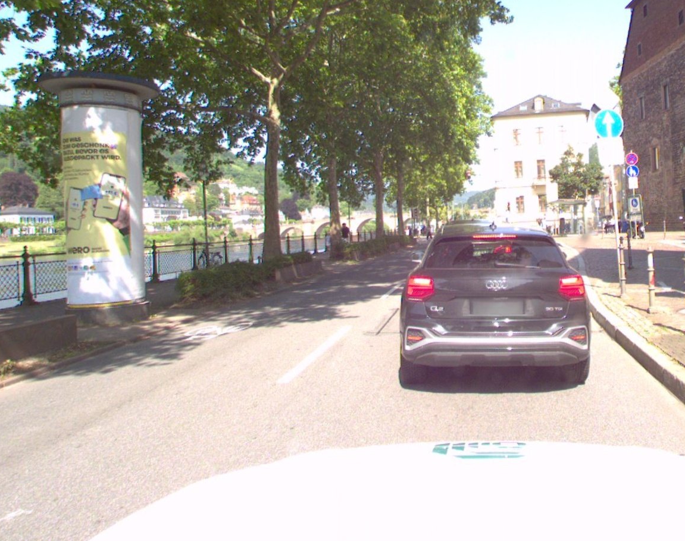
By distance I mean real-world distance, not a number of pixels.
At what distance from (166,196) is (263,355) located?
1764cm

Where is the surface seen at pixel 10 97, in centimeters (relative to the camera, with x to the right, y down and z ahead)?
(-1042, -569, 2139)

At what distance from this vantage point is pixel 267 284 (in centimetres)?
1782

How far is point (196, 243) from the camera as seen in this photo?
22.0 m

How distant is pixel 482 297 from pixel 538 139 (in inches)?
2562

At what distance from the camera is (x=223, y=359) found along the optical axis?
760cm

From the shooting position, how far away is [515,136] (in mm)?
65295

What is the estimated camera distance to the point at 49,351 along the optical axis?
902 cm

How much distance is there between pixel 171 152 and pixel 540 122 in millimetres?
51820

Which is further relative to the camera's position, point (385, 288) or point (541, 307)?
point (385, 288)

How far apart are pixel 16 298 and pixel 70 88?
534 cm

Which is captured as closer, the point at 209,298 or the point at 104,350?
the point at 104,350

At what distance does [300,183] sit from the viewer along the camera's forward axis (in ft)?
134

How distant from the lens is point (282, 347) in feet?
25.8

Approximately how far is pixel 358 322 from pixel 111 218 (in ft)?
16.3

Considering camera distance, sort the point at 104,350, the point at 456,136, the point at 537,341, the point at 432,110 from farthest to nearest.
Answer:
the point at 456,136 → the point at 432,110 → the point at 104,350 → the point at 537,341

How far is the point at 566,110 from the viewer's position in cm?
6215

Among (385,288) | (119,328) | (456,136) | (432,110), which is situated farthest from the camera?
(456,136)

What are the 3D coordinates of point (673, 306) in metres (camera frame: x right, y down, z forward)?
(4.75, 0.54, 7.52)

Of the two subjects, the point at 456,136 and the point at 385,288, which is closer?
the point at 385,288

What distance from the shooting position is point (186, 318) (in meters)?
12.0

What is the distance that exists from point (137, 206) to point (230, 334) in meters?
3.67

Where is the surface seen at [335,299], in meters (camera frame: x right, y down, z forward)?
(-0.01, 0.57, 12.64)
